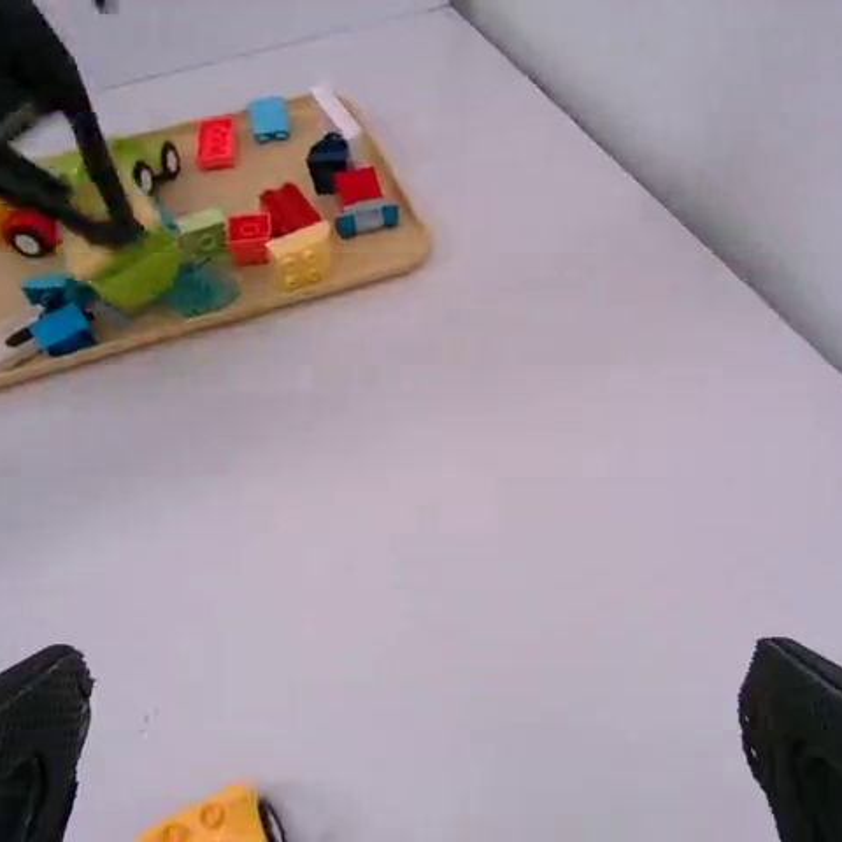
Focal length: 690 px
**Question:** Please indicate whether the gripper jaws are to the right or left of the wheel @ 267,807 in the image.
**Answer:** right

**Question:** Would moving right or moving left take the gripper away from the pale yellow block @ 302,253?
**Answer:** right

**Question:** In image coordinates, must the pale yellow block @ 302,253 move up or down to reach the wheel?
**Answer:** down

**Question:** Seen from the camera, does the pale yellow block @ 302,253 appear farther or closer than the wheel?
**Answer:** farther

